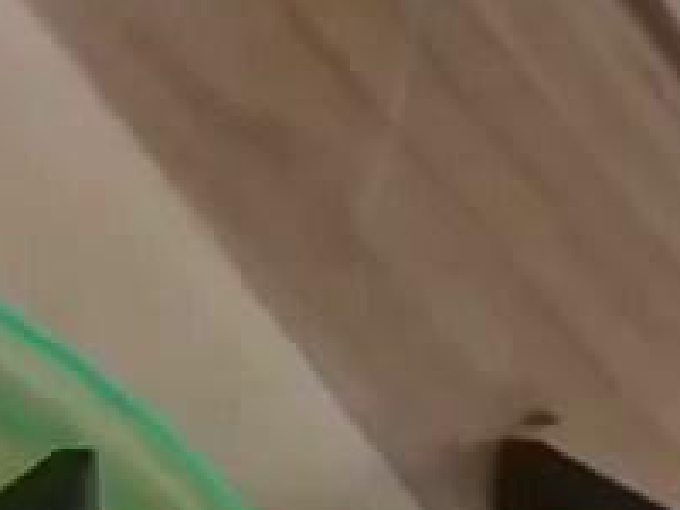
Depth reading at the spot at column 661, row 402? In cm, please. Return JSON. Answer: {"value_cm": 10.2}
Estimate how far from the lens the spot at column 487, row 300 is. In cm, please. Return JSON. Answer: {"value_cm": 10.0}
Estimate the distance from the camera to the spot at column 151, row 481. In cm, please. Return JSON. Answer: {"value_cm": 11.0}
